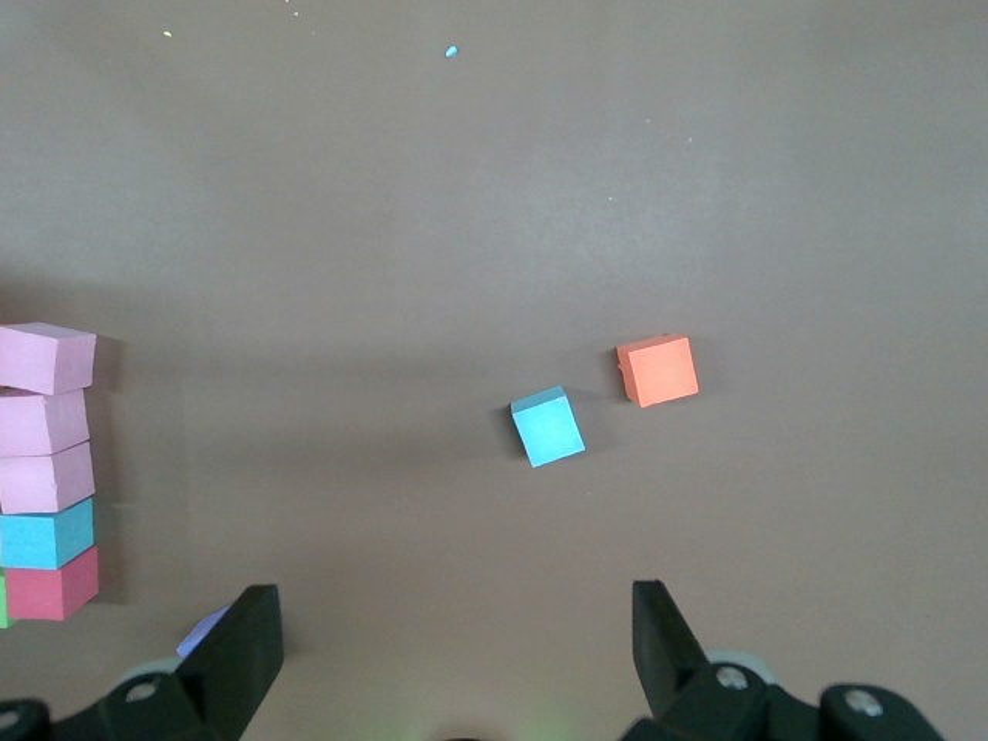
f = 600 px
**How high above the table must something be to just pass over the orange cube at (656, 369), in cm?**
Around 5.5 cm

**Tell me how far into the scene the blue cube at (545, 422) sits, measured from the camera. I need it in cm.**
Around 61.2 cm

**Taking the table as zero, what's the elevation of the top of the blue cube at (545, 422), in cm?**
Around 5.6 cm

